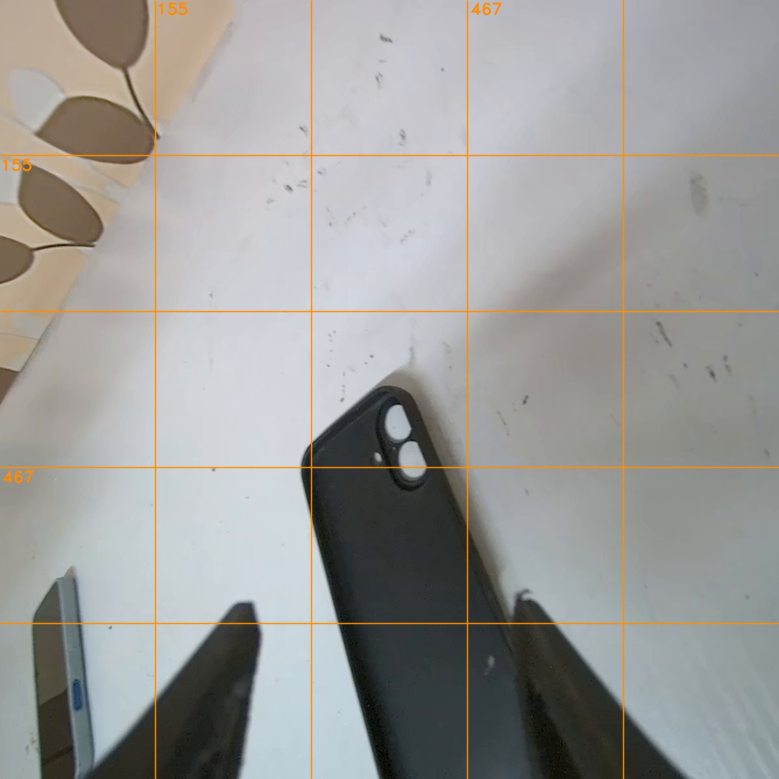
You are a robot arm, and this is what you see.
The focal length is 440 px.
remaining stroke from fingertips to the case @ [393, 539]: 7.8 centimeters
